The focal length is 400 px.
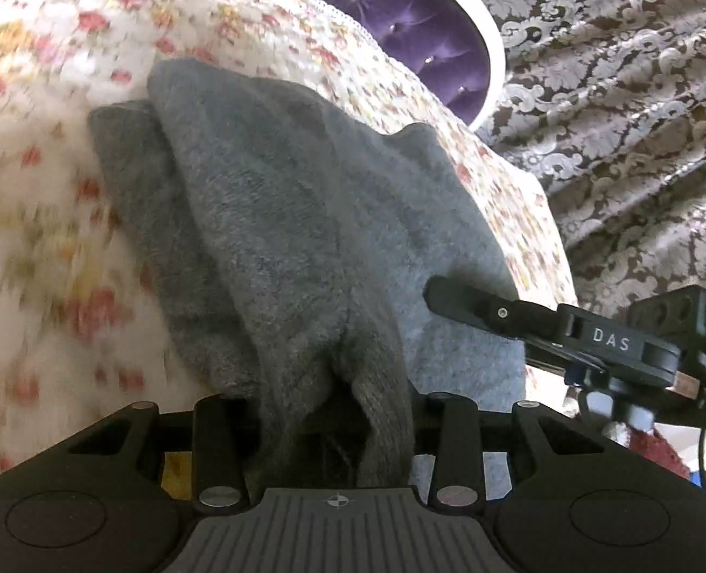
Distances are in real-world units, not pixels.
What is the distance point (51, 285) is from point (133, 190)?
51 mm

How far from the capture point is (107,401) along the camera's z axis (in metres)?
0.109

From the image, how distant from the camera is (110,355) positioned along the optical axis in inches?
4.59

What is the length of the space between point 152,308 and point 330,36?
426 mm

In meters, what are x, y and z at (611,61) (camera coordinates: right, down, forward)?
(0.516, -0.442, 0.573)

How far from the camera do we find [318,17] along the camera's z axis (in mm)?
425

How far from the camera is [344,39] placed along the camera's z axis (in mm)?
446

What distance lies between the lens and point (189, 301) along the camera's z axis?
13.2cm

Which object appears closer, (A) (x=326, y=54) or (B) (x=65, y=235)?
(B) (x=65, y=235)

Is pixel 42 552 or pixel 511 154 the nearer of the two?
pixel 42 552

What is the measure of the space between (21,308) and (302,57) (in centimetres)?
32.7

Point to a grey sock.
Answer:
[288,229]

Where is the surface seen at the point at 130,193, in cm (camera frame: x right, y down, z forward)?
(-8.8, -3.7, 13.9)

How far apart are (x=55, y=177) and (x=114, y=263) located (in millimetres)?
49

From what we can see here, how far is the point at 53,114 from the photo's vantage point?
0.136 meters

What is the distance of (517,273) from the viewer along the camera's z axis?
491mm

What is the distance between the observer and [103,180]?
0.138m

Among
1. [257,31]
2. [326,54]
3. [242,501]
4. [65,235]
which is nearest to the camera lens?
[242,501]
